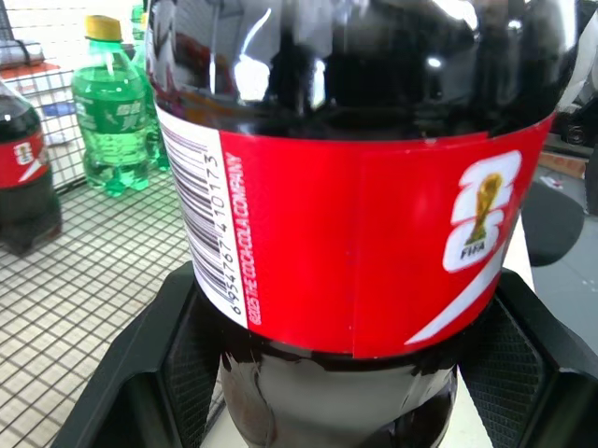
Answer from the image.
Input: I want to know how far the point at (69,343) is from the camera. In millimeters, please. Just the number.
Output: 244
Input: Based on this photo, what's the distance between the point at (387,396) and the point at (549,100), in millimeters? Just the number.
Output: 53
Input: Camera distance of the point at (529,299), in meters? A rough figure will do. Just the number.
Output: 0.07
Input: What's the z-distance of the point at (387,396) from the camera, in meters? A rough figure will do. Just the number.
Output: 0.06
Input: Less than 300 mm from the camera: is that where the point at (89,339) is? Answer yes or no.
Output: yes
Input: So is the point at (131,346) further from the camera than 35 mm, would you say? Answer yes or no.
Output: yes
